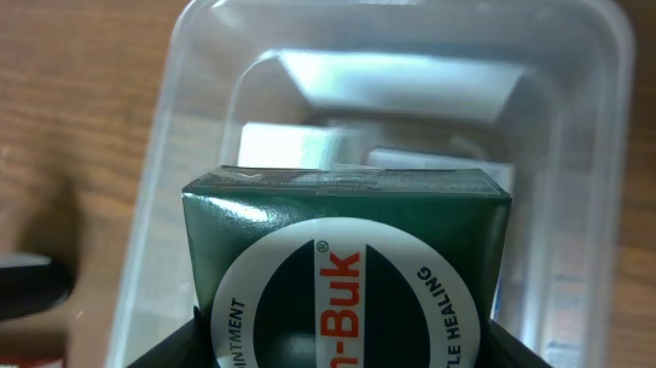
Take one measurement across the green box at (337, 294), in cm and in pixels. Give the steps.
Real size ≈ 5.8 cm
Edges: (196, 294), (492, 296)
Size in the image = √((492 - 196)² + (296 - 294)²) = 296 px
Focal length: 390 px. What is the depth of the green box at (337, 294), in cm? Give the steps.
Depth = focal length · real size / size in the image = 390 · 5.8 / 296 = 7.6 cm
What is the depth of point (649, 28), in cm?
18.9
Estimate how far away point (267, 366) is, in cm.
8.1
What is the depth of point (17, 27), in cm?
27.2
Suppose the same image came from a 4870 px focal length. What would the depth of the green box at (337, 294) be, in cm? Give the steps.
Depth = focal length · real size / size in the image = 4870 · 5.8 / 296 = 95.4 cm
